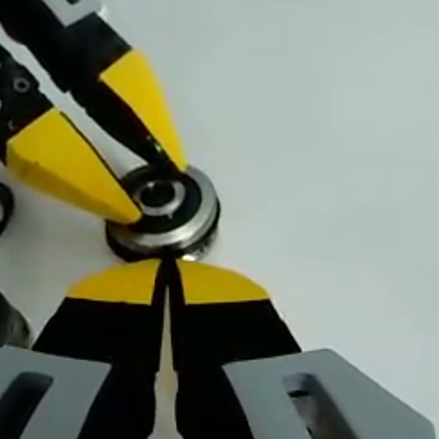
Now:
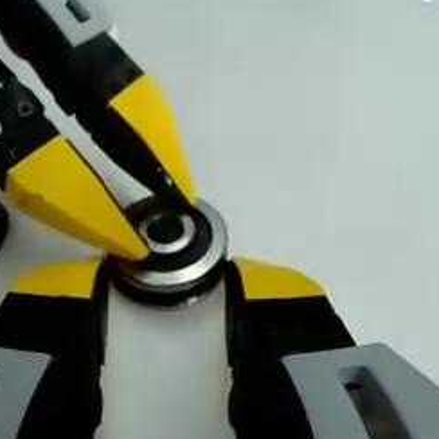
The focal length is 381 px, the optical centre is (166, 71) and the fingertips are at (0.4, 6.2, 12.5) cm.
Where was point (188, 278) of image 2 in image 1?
[179, 238]
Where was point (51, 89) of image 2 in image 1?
[46, 68]
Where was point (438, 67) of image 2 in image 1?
[426, 39]
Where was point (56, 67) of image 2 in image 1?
[50, 46]
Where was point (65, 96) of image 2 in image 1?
[60, 74]
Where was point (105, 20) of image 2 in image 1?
[94, 2]
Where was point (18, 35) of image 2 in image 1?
[14, 19]
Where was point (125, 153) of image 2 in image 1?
[116, 123]
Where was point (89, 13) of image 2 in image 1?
out of view
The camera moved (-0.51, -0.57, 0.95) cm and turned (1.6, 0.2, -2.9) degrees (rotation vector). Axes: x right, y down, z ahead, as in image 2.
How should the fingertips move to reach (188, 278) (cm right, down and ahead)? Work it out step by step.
In image 1: (179, 238)
Lens distortion: too large to triangulate
Estimated depth: about 10.8 cm
Right of the camera: about 0.7 cm
Down from the camera: about 6.6 cm
From the fingertips = (right, down, depth) - fingertips = (0.7, 6.6, 10.8) - (0.4, 6.2, 12.5) = (0.3, 0.4, -1.7) cm
Between the fingers? yes
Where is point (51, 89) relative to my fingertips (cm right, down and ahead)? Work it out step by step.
In image 1: (46, 68)
Lens distortion: too large to triangulate
Estimated depth: about 14.4 cm
Right of the camera: about -4.5 cm
Down from the camera: about 0.7 cm
From the fingertips = (right, down, depth) - fingertips = (-4.5, 0.7, 14.4) - (0.4, 6.2, 12.5) = (-4.9, -5.5, 1.9) cm
Between the fingers? no
